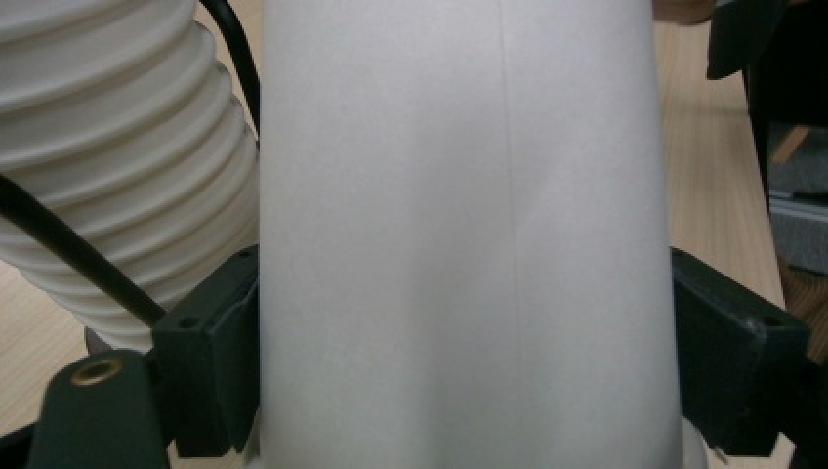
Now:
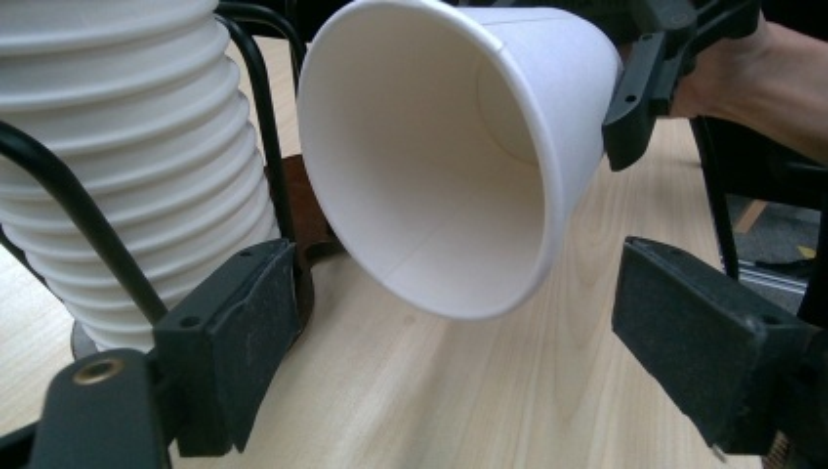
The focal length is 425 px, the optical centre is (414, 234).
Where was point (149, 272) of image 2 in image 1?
[139, 279]
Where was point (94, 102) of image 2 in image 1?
[42, 100]
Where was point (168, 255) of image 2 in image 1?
[163, 257]
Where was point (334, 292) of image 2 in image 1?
hidden
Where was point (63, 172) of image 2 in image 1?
[17, 189]
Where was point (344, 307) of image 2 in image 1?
hidden
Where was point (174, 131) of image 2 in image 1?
[146, 123]
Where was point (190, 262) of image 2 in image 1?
[188, 262]
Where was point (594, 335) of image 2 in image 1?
hidden
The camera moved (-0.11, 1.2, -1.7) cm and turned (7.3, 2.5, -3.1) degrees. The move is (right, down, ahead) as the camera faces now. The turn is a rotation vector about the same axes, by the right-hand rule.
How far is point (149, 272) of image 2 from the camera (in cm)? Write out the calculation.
Match in image 1: (139, 279)
Lens distortion: small
Without the rotation = (139, 279) rotated by (-7.3, -2.5, 3.1) degrees = (102, 321)
Shift in y = 321 - 272 = 49 px
Pixels from centre = 321 - 234 = 87 px
Depth = (focal length · move down - pixels from centre · move ahead) / shift = (425 · 1.2 - 87 · (-1.7)) / 49 = (510 - (-147.9)) / 49 = 657.9 / 49 = 13.4 cm
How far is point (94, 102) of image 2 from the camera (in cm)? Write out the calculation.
Match in image 1: (42, 100)
Lens distortion: small
Without the rotation = (42, 100) rotated by (-7.3, -2.5, 3.1) degrees = (28, 133)
Shift in x = 28 - 94 = -66 px
Pixels from centre = 28 - 414 = -386 px
Depth = (focal length · move right - pixels from centre · move ahead) / shift = (425 · (-0.11) - (-386) · (-1.7)) / (-66) = (-46.75 - 656.2) / (-66) = -702.95 / (-66) = 10.7 cm
